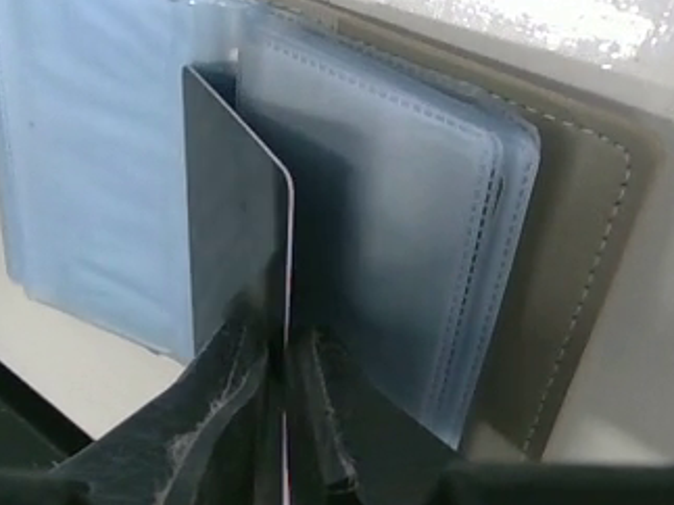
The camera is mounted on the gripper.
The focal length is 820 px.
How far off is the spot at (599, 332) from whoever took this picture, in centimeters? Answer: 14.0 centimeters
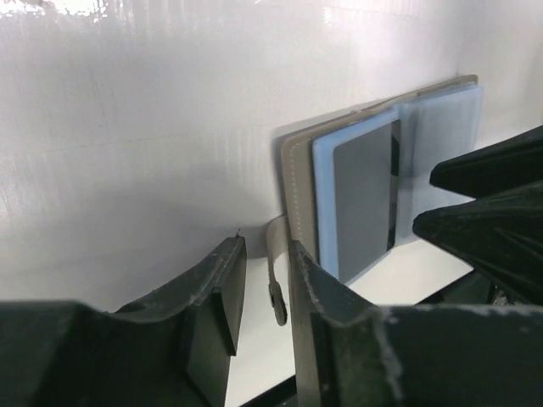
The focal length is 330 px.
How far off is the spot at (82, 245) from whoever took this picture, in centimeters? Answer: 11.7 centimeters
